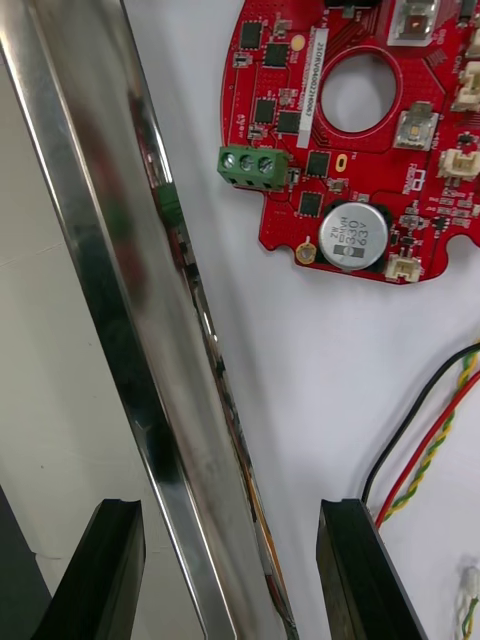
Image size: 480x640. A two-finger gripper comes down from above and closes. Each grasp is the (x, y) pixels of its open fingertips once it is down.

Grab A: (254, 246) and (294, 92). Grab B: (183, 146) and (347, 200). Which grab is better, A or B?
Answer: A

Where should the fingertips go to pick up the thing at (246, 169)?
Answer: [[254, 230], [266, 108]]

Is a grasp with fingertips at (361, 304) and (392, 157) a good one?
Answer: Yes

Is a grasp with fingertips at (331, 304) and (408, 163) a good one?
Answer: Yes

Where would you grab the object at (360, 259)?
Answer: [[296, 229], [424, 240]]

